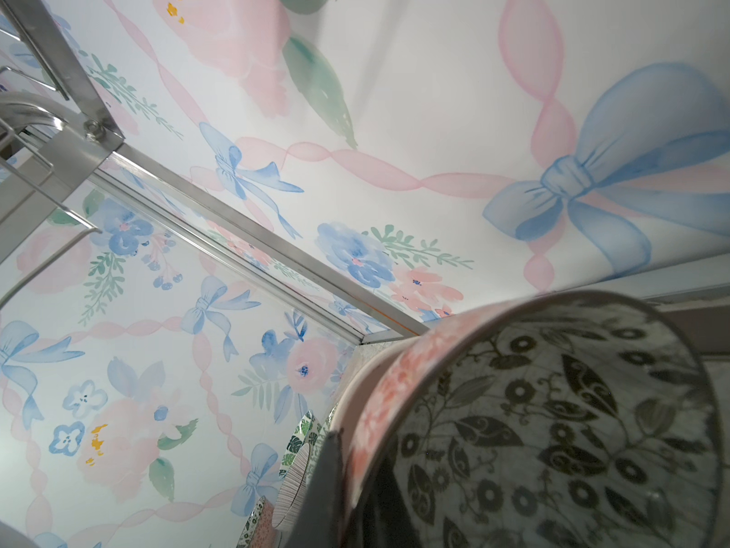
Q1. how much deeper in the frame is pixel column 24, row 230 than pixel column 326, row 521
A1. The extra depth of pixel column 24, row 230 over pixel column 326, row 521 is 10.2 cm.

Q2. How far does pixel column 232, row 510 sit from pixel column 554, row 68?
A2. Pixel column 232, row 510 lies at a distance from pixel column 554, row 68 of about 89.0 cm.

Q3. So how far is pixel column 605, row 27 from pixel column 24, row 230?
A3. The vector from pixel column 605, row 27 to pixel column 24, row 230 has a length of 31.1 cm.

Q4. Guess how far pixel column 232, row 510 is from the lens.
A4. From the viewpoint of this photo, pixel column 232, row 510 is 68.4 cm away.

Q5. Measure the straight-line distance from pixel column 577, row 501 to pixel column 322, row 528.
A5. From pixel column 577, row 501 to pixel column 322, row 528 it is 10.3 cm.

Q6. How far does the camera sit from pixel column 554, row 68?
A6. The distance from the camera to pixel column 554, row 68 is 16.2 cm.

